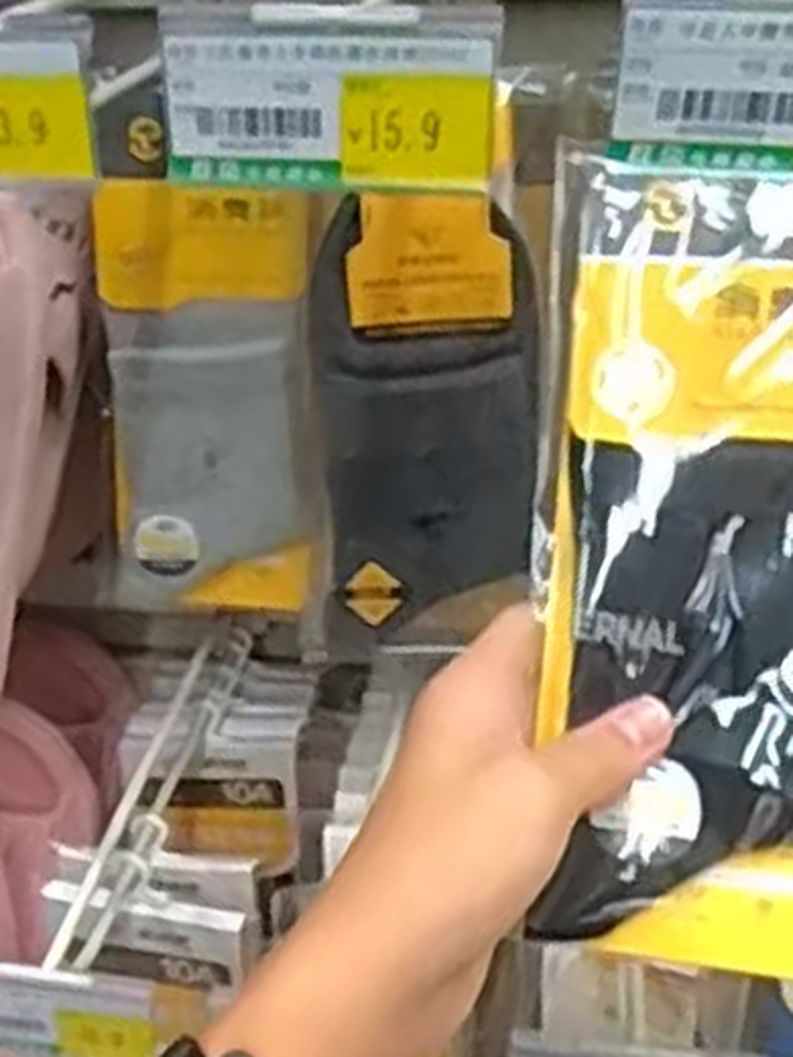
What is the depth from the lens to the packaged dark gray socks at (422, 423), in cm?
58.5
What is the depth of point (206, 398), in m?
0.651
